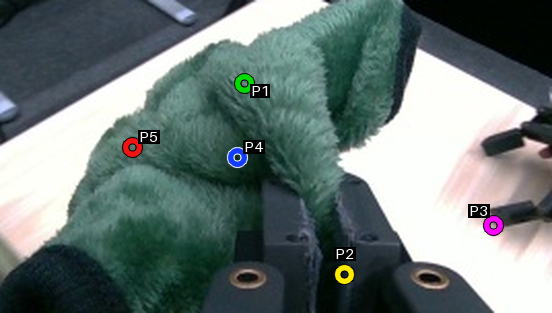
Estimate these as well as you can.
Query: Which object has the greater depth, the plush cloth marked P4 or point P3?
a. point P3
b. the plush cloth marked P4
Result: a.
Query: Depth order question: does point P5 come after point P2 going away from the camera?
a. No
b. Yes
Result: b.
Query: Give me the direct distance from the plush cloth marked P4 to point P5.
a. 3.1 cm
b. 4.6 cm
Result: a.
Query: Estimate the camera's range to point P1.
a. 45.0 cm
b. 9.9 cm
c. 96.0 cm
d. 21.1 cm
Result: b.
